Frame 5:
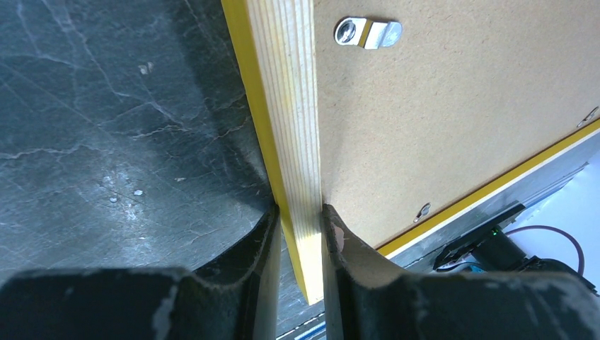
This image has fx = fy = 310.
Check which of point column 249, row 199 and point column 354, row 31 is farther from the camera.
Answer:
Point column 249, row 199 is more distant.
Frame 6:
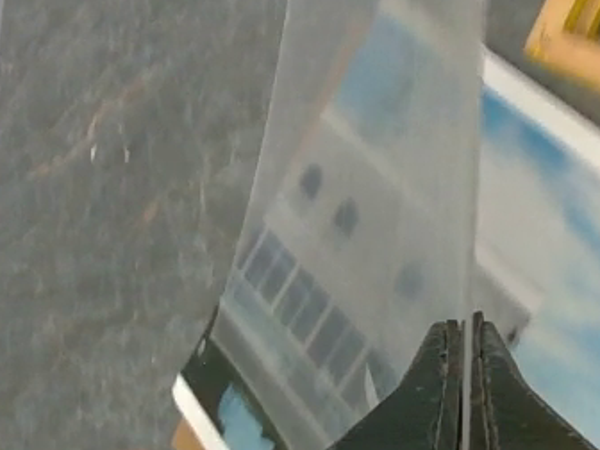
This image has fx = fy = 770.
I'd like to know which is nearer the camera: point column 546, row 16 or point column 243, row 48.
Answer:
Point column 546, row 16 sits closer.
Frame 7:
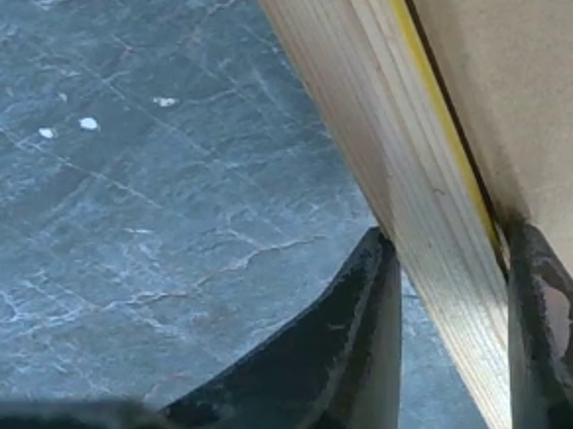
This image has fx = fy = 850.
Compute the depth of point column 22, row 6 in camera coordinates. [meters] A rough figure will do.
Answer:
I'd estimate 0.13 m.
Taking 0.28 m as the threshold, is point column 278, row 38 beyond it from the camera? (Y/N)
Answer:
N.
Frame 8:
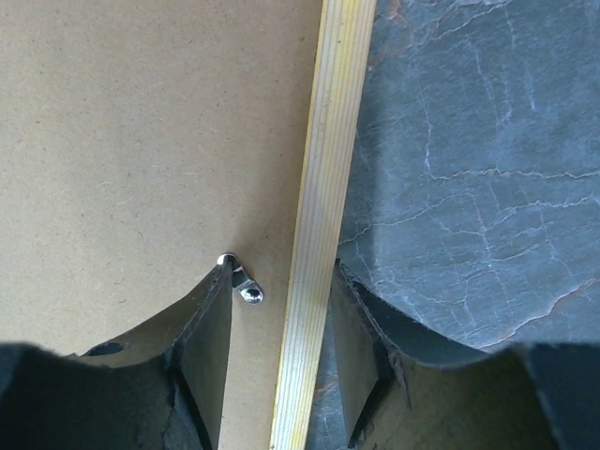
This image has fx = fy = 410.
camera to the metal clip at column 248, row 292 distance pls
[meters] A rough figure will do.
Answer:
It's 0.16 m away.
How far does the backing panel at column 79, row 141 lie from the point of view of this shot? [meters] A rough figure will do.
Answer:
The backing panel at column 79, row 141 sits about 0.14 m away.
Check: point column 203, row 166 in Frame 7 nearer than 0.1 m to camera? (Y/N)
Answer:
N.
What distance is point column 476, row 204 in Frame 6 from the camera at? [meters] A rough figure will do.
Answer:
That's 0.37 m.
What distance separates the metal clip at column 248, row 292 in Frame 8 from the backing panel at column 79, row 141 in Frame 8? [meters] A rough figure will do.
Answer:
Approximately 0.08 m.
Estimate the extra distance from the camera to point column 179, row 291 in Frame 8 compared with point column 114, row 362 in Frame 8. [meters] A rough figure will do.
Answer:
Close to 0.11 m.
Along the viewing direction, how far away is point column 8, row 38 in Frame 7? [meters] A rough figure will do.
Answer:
It's about 0.14 m away.
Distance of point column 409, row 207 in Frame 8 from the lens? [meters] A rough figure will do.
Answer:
The depth is 0.15 m.
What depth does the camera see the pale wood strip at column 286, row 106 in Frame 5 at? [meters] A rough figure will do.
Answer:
The depth is 0.10 m.
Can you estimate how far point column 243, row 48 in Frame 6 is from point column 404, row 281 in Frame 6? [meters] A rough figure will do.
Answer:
Around 0.21 m.
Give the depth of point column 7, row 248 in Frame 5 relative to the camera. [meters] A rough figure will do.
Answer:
That's 0.09 m.
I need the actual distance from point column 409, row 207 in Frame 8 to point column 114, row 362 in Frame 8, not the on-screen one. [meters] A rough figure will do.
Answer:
approx 0.12 m
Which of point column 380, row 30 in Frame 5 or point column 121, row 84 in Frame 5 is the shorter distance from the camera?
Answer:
Point column 121, row 84 in Frame 5, by the look of it.
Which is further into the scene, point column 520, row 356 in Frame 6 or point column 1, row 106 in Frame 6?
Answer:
Looks like point column 1, row 106 in Frame 6.
